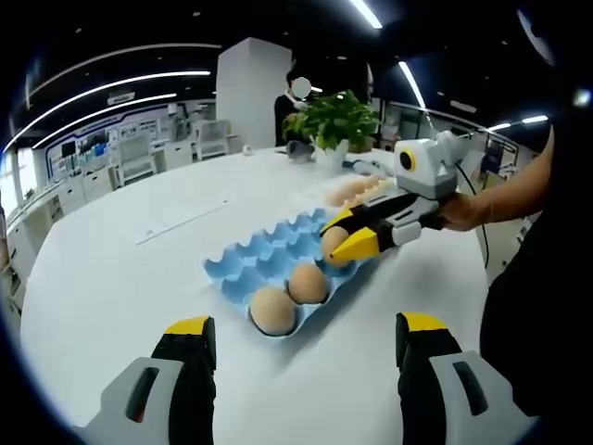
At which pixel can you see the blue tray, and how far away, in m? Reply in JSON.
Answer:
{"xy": [269, 260], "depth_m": 0.231}

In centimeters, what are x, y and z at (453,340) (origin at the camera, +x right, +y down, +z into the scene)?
(7.2, 5.4, 6.0)

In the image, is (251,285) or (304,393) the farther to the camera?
(251,285)

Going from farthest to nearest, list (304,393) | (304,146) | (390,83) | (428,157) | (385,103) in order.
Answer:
(385,103)
(390,83)
(304,146)
(428,157)
(304,393)

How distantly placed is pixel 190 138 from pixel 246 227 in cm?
281.7

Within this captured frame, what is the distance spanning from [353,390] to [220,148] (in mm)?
2832

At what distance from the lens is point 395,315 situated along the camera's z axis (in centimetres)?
19.3

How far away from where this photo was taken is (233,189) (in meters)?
0.51

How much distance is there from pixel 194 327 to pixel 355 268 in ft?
0.59

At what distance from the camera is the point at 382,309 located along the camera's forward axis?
20.2 centimetres

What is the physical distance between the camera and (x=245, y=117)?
2.56 m

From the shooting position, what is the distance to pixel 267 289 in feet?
0.55

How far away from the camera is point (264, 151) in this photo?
1093 mm

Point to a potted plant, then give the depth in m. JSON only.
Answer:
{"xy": [335, 120], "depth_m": 0.611}

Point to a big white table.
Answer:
(111, 269)

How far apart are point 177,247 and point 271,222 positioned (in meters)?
0.18

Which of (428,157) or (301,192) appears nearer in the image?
(428,157)

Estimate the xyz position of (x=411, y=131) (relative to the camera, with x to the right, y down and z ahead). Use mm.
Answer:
(3379, -2917, 4895)

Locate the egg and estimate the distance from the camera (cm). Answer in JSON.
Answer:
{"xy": [332, 241], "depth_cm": 20.4}

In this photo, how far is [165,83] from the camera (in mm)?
3343

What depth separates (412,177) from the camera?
194 mm
